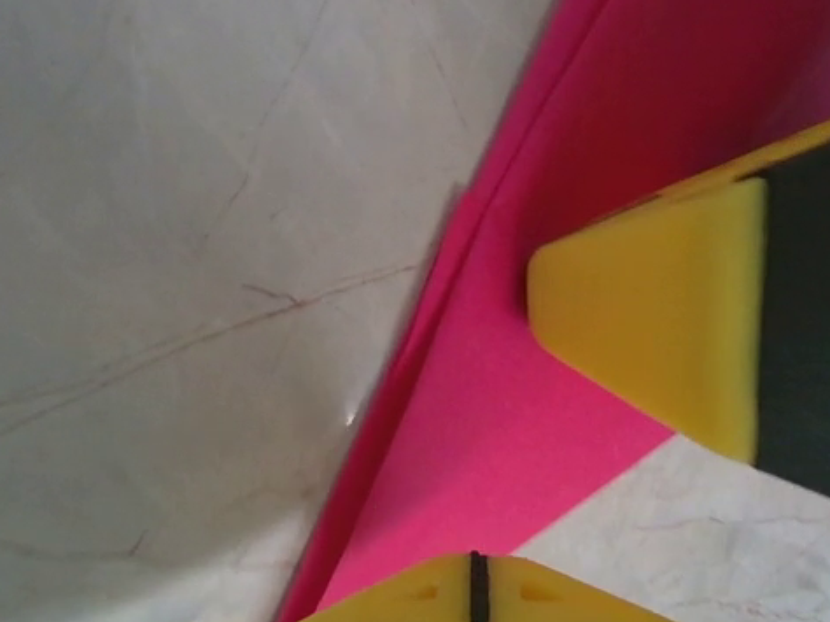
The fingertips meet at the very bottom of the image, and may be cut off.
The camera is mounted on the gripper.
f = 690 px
jaw alignment to the paper @ x=704, y=35	Right by 2 inches, then up by 3 inches
